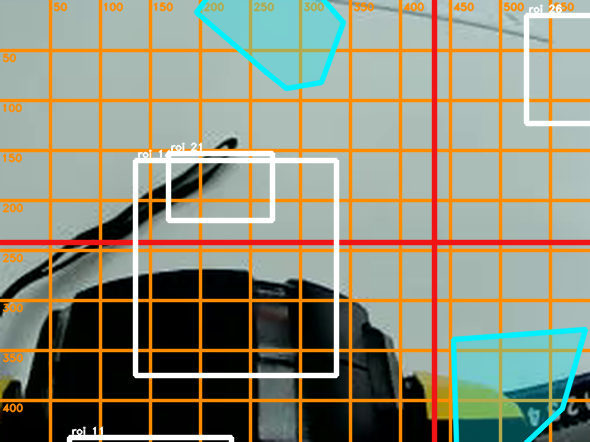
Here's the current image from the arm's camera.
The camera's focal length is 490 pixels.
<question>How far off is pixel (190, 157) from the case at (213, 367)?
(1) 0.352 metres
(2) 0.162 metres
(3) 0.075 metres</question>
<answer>2</answer>
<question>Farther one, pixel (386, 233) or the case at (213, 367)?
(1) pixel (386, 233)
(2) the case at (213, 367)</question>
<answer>1</answer>
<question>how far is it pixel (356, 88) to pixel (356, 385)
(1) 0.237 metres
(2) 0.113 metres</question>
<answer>1</answer>
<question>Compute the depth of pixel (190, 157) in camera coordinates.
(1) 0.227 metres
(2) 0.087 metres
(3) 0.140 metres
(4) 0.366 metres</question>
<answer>1</answer>
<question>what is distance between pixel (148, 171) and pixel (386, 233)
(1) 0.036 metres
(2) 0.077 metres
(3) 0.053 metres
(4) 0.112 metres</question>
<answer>4</answer>
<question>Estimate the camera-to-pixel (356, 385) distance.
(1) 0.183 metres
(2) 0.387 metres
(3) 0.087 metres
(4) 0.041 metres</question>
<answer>3</answer>
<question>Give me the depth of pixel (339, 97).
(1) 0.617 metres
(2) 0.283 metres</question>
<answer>2</answer>
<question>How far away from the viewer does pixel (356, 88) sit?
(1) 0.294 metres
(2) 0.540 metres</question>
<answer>1</answer>
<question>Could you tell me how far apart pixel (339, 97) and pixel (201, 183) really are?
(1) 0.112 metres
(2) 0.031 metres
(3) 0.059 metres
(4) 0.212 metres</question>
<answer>1</answer>
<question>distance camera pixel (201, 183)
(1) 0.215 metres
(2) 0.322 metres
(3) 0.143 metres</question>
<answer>1</answer>
